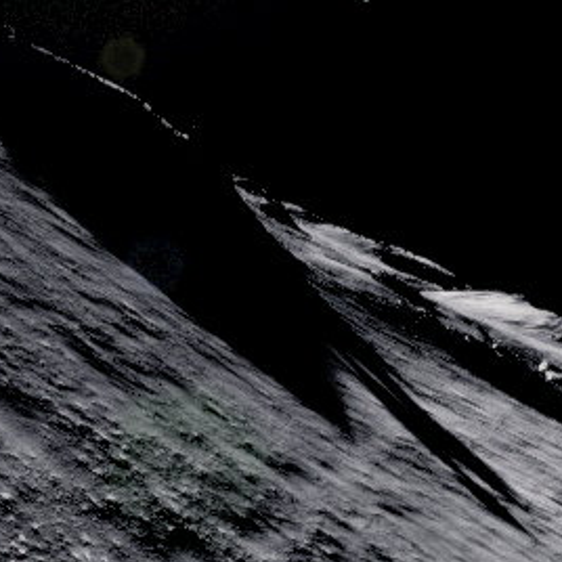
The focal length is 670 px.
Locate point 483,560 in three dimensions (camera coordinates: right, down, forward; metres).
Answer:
(3.02, 4.33, 12.96)

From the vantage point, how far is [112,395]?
8878 millimetres

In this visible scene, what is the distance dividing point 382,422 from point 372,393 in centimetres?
279

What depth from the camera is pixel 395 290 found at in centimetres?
6195

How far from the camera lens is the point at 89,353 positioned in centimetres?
955

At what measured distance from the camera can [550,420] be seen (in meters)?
45.8

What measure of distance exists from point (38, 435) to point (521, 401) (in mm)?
43775

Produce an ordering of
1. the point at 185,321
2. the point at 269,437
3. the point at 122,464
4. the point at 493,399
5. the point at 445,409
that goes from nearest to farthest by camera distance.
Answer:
the point at 122,464 < the point at 269,437 < the point at 185,321 < the point at 445,409 < the point at 493,399

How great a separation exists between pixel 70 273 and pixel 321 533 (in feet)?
19.5

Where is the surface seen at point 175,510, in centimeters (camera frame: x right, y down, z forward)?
(-119, 233, 752)

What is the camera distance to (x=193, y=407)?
10.5 m

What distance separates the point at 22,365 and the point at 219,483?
2.81 meters

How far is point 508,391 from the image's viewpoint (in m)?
48.7

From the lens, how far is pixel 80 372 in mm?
8810

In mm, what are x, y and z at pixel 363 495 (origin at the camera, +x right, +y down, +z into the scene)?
(1136, 3290, 12176)

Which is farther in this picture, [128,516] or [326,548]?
[326,548]

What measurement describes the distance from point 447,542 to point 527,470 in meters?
12.7

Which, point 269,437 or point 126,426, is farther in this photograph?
point 269,437

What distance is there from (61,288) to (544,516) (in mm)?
13674

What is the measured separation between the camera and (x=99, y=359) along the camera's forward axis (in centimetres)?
962

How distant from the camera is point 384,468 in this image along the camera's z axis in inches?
572

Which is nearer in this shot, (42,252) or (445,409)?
(42,252)

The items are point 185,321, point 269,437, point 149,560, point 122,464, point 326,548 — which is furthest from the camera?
point 185,321
